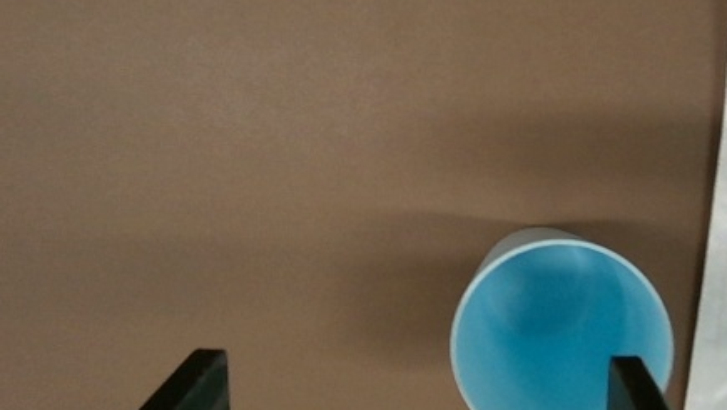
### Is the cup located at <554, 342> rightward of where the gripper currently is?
yes

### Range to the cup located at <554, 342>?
The depth is 303 millimetres.

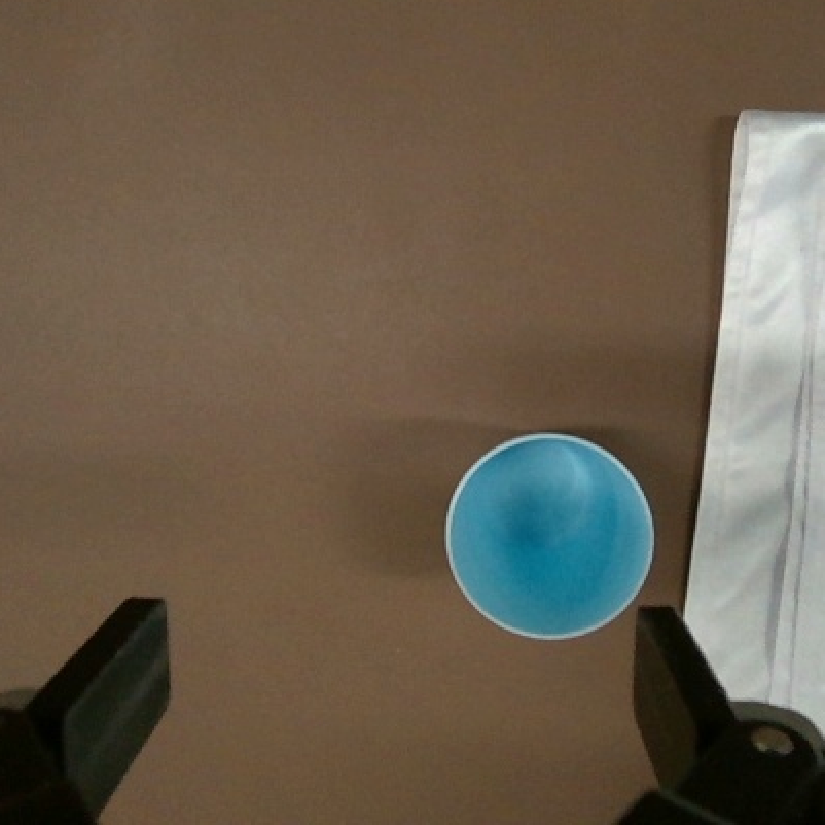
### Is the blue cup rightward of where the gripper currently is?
yes

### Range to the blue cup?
The depth is 377 millimetres.

